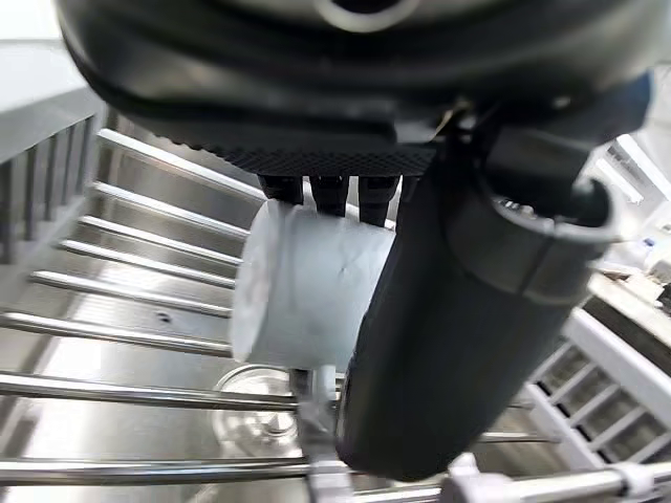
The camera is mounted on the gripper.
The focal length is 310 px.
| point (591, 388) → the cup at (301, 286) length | 24.0cm |
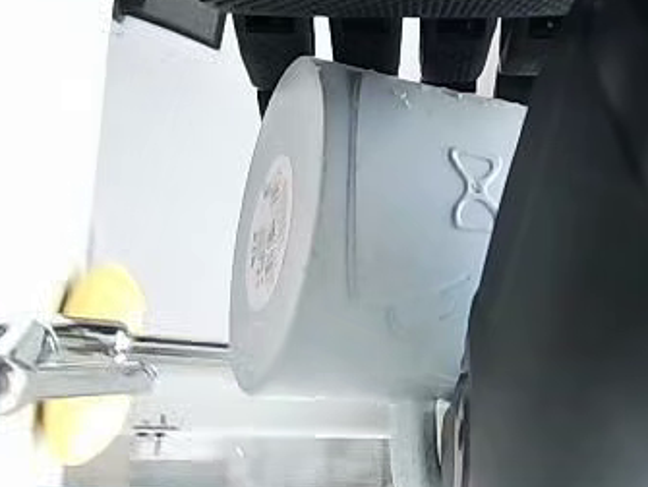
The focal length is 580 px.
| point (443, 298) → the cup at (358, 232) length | 1.8cm |
